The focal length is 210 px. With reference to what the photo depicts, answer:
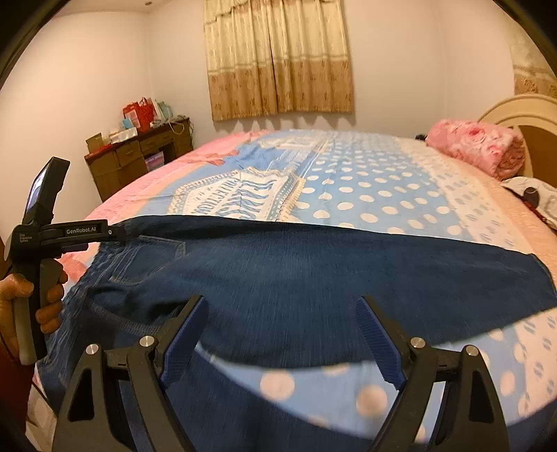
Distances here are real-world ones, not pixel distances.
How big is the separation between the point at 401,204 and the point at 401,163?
0.33 meters

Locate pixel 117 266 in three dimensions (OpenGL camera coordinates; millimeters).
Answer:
(-281, -48, -288)

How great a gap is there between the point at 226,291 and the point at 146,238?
0.22m

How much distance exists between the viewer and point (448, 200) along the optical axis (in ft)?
1.27

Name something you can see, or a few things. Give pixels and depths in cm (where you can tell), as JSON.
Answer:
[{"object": "jeans", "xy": [313, 279], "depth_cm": 25.7}, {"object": "headboard", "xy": [516, 114]}]

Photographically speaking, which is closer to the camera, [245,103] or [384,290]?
[384,290]

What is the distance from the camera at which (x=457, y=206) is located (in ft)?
1.20

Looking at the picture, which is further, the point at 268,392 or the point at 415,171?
the point at 415,171

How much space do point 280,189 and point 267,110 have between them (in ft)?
5.95

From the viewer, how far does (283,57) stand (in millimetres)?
1472

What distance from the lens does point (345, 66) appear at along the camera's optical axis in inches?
56.02

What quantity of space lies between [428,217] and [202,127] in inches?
98.61

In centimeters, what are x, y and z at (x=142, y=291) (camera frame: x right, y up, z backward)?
(-16.3, -6.2, -20.8)

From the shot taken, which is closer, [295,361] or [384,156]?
[295,361]

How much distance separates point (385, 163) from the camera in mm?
602

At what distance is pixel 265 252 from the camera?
307 millimetres

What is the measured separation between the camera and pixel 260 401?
5.71 inches

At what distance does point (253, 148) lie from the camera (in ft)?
2.73
